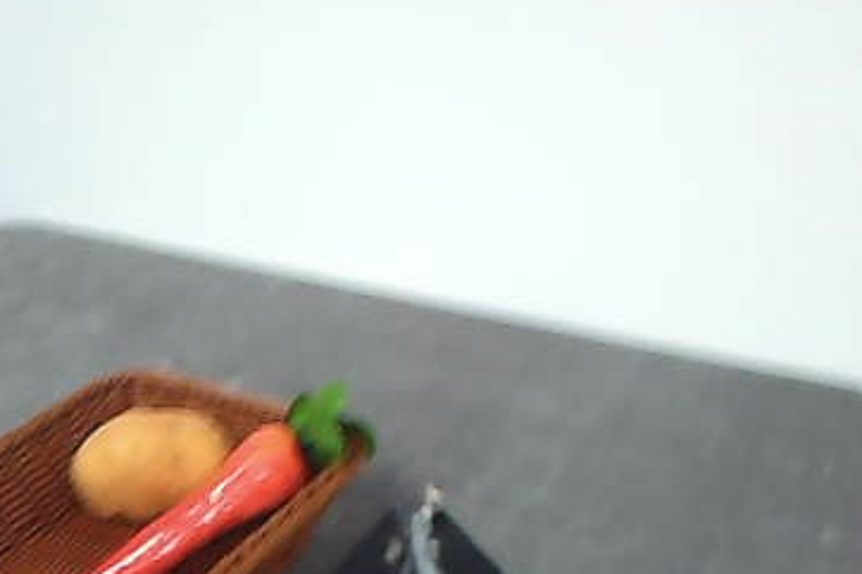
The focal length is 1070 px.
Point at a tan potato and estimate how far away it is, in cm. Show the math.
Pixel: (144, 458)
Endpoints: (82, 504), (206, 415)
Span in the image = √((206 - 82)² + (504 - 415)²) = 153 px
True span ≈ 8.4 cm
Distance = focal length · true span / span in the image = 1070 · 8.4 / 153 = 58.7 cm
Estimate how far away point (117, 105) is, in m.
1.005
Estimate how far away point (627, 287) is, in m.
0.849
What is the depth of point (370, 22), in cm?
85.5
